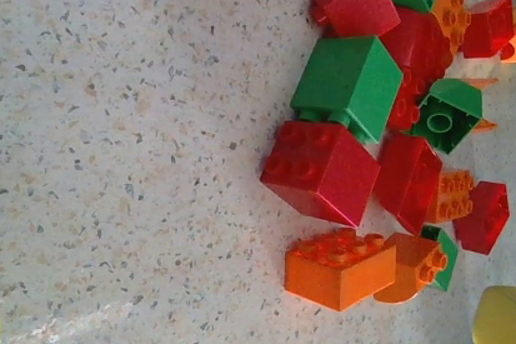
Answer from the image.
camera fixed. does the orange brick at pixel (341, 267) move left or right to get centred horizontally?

left

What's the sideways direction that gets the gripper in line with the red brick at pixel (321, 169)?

right

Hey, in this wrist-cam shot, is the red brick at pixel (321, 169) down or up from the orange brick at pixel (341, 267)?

up

